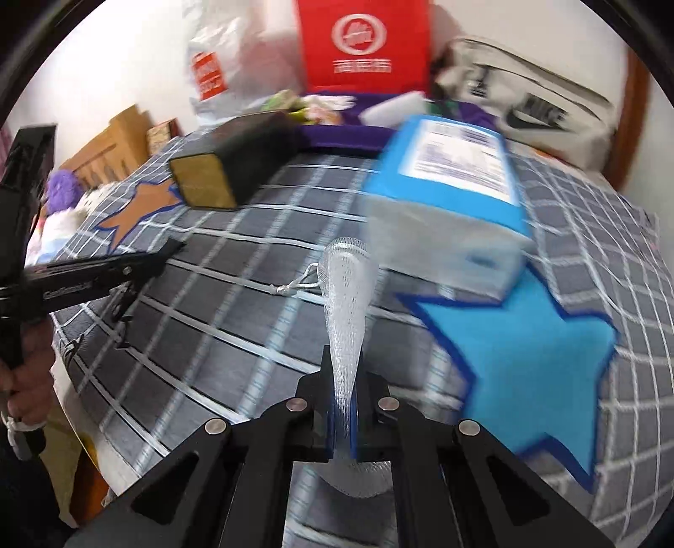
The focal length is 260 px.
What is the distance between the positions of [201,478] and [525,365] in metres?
0.15

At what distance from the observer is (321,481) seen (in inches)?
3.55

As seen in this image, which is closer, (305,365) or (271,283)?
(305,365)

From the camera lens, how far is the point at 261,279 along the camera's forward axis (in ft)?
0.53

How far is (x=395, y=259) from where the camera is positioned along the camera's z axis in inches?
5.93

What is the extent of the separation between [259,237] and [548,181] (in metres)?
0.33

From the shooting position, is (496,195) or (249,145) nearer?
(496,195)

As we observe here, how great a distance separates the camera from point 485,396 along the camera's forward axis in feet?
0.34

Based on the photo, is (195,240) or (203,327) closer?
(203,327)

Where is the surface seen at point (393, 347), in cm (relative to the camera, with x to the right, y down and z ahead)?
(2.6, 3.0, 12.7)

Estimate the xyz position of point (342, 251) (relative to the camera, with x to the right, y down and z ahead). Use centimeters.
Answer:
(0.0, -1.7, 12.4)

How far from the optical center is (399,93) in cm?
35.0

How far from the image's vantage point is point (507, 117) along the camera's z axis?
11.46 inches

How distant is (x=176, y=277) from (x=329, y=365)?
144 mm

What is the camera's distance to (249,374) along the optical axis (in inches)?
4.91

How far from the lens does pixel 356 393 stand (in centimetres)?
8.5

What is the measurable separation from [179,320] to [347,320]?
11.6cm
